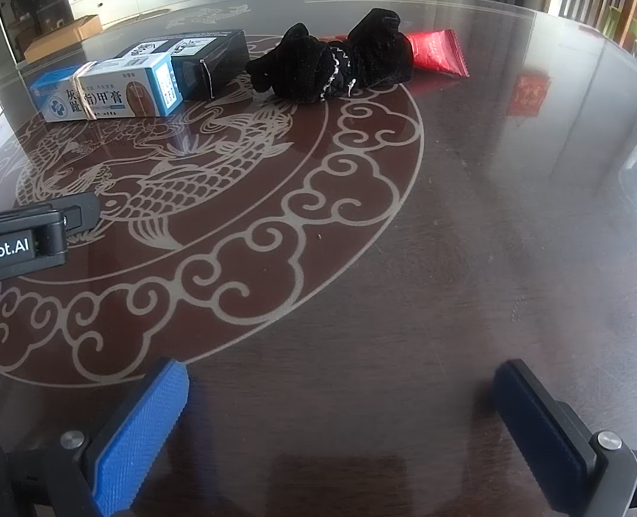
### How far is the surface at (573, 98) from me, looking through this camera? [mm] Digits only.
226

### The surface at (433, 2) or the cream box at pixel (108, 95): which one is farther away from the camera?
surface at (433, 2)

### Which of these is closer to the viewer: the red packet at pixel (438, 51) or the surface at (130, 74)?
surface at (130, 74)

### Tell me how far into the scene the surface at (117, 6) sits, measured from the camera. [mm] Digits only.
1998

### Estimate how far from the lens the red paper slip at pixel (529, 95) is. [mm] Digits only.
222

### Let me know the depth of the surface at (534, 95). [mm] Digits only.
222

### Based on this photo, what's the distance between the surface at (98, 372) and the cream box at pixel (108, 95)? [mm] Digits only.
192

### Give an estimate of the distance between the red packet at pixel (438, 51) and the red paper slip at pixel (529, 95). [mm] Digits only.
78

